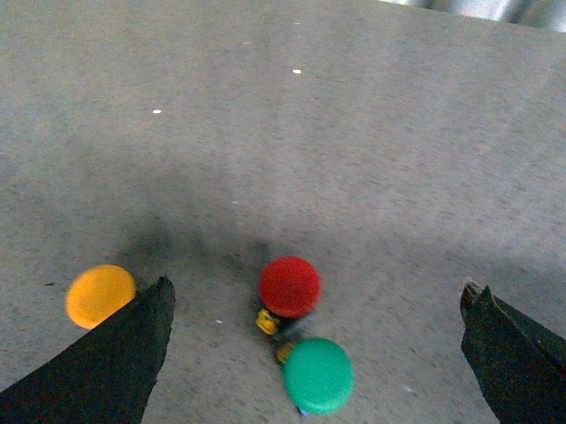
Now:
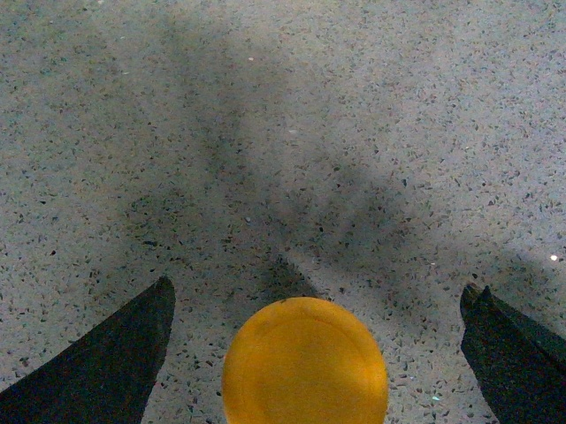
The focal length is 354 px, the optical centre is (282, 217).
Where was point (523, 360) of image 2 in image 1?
on the gripper
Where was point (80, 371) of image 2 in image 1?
on the gripper
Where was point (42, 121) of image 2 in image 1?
out of view
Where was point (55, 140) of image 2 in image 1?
out of view
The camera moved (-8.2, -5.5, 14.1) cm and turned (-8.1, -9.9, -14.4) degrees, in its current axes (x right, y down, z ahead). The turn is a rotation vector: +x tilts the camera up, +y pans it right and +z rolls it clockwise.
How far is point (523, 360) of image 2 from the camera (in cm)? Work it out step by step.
Match in image 1: it moves with the camera, so can't triangulate
Depth ≈ 7.7 cm
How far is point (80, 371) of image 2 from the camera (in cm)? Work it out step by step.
Match in image 1: it moves with the camera, so can't triangulate
Depth ≈ 6.5 cm
